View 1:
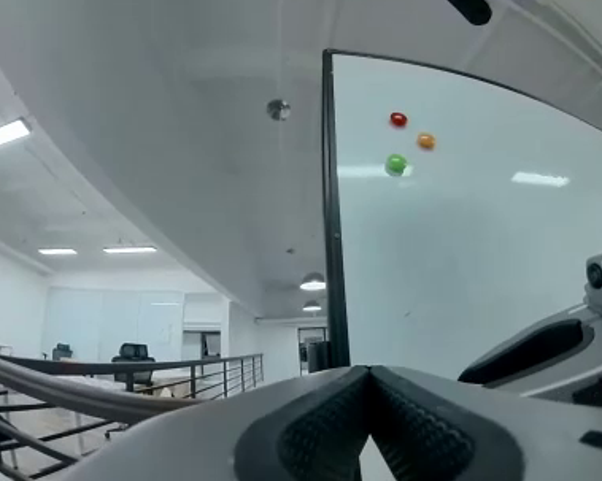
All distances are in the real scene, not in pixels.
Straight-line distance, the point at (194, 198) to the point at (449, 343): 294 centimeters.
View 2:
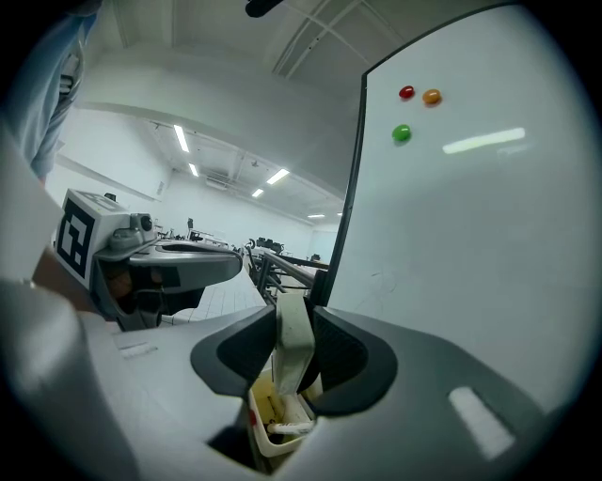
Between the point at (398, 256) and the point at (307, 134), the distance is 219 centimeters.
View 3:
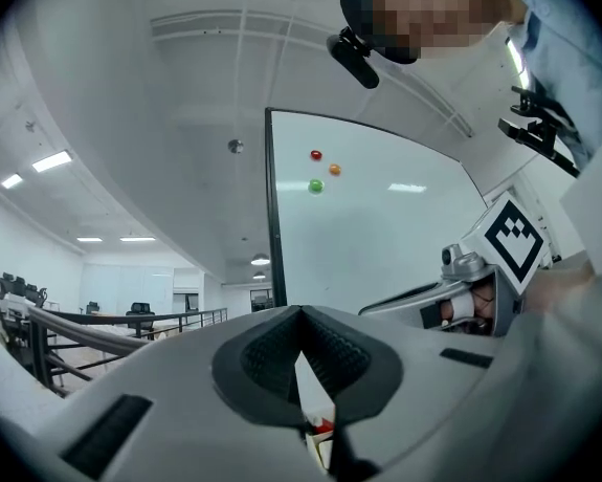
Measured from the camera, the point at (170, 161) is 172 centimeters away.
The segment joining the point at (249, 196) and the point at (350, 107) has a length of 263 centimeters.
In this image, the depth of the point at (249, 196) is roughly 336 centimeters.
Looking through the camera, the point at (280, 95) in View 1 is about 241 centimeters away.
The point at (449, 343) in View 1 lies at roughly 21 centimeters from the camera.
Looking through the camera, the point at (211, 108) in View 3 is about 160 centimeters away.
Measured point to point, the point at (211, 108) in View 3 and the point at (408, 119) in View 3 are 325 centimeters apart.
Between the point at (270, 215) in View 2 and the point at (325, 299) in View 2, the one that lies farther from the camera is the point at (270, 215) in View 2.
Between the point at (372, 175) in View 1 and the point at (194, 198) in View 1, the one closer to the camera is the point at (372, 175) in View 1.
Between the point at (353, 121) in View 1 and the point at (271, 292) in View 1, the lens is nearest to the point at (353, 121) in View 1.
